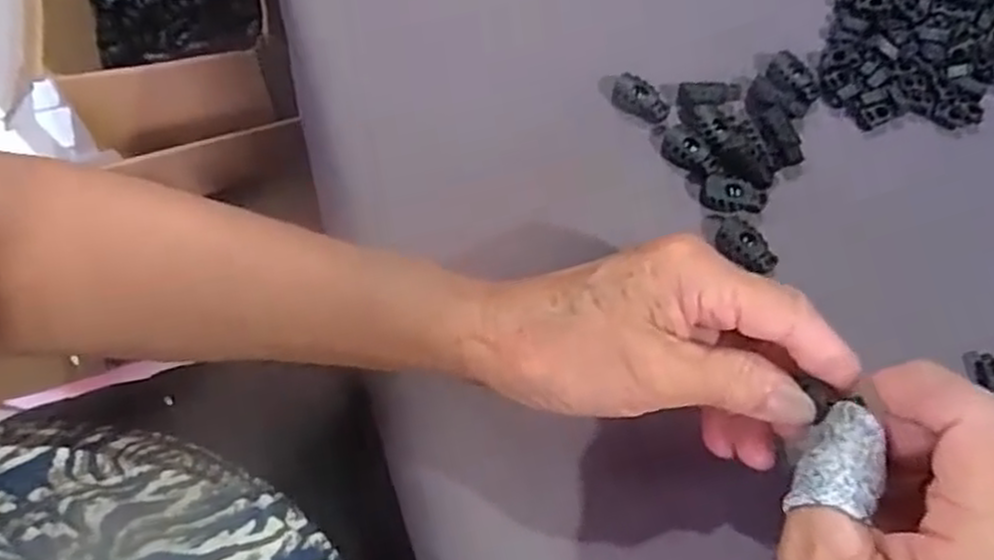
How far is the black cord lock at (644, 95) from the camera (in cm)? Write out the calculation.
Endpoints: (613, 84), (670, 112)
Real size ≈ 3.0 cm
Apparent size = sqrt((670 - 613)^2 + (112 - 84)^2) = 64 px
Focal length ≈ 760 px
Depth = focal length * real size / apparent size = 760 * 3.0 / 64 = 35.6 cm
